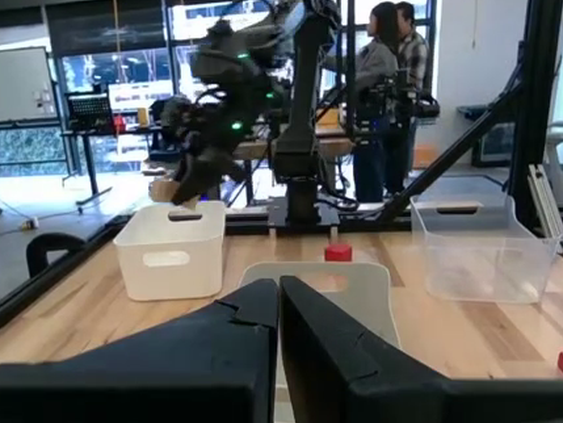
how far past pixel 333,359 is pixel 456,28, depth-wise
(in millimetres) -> 4379
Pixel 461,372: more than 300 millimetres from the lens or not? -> Yes
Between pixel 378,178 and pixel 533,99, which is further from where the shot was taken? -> pixel 378,178
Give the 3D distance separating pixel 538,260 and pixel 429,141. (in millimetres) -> 4493
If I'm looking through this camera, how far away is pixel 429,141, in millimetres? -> 4723
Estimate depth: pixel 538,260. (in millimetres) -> 492
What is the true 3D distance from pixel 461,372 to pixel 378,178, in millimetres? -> 2869
